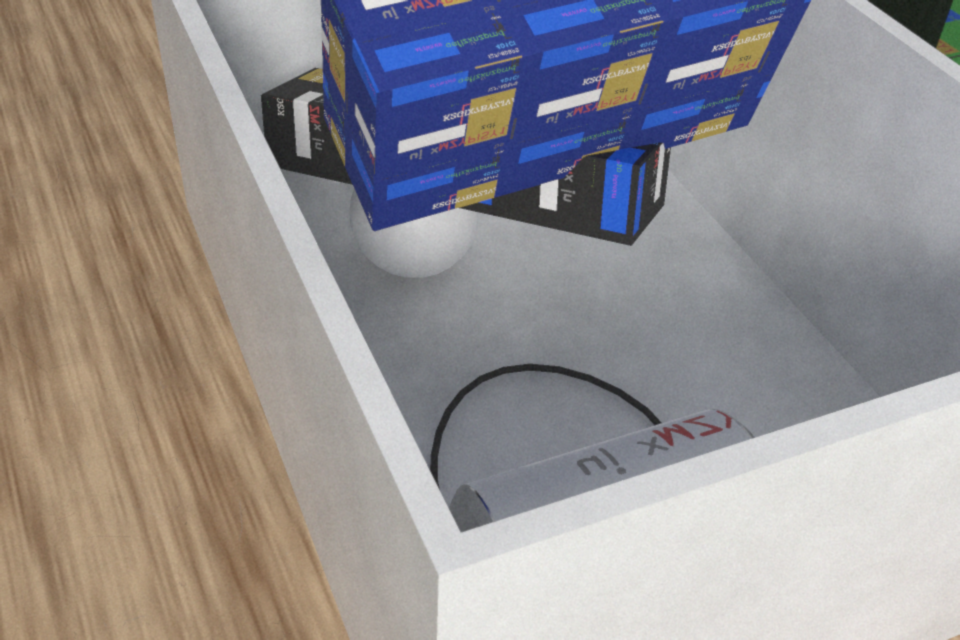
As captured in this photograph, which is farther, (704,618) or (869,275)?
(869,275)

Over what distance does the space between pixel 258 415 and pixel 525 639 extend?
0.845 feet

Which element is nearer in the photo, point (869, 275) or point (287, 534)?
point (287, 534)

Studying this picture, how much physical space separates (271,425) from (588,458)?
0.542ft

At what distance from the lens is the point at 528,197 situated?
49.7 centimetres

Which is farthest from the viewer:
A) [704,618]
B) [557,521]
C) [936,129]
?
[936,129]

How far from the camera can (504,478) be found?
42.6 centimetres

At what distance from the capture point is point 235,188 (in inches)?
17.21

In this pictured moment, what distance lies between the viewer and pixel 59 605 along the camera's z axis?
1.474ft

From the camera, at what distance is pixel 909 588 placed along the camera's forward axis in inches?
15.73

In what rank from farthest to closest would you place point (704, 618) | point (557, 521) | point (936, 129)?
point (936, 129)
point (704, 618)
point (557, 521)

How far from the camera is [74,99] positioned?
0.731 meters

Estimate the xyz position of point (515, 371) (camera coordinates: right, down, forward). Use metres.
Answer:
(0.018, 0.026, 0.553)

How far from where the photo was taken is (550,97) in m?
0.427

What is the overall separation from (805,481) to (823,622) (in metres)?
0.101

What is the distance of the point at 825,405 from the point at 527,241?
0.191m

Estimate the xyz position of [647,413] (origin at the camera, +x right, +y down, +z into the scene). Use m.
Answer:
(0.082, 0.046, 0.533)

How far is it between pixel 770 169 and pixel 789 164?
0.69 inches

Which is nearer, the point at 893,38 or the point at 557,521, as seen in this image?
the point at 557,521

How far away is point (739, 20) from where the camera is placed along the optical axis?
0.433m

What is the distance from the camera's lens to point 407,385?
0.545 metres

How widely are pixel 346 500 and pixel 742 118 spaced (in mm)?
262

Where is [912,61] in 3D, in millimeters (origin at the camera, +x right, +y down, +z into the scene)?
(189, -113, 477)
